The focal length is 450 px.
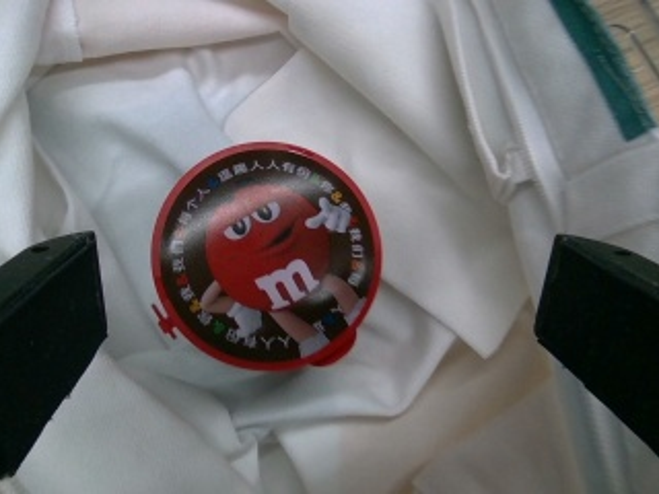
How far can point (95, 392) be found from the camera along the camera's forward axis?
0.402ft

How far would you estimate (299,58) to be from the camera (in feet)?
0.678

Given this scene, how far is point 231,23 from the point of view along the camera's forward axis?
0.194 m

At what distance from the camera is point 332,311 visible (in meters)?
0.123

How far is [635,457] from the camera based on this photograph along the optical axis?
109 mm

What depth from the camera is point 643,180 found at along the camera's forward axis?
12.3cm

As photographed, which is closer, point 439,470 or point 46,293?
point 46,293

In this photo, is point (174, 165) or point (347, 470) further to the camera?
point (174, 165)

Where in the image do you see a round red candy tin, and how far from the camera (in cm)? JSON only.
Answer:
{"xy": [264, 254], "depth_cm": 12.0}

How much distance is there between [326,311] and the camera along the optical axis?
0.122 metres

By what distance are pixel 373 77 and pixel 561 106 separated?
7.2 centimetres

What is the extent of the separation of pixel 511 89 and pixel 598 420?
106 mm

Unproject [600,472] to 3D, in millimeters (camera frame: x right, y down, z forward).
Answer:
(69, 58, 121)

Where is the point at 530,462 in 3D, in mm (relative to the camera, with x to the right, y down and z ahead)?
(62, 67, 145)

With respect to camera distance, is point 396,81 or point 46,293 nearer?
point 46,293

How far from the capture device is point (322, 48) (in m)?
0.187

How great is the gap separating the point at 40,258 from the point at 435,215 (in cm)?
15.9

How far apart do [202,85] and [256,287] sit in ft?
0.420
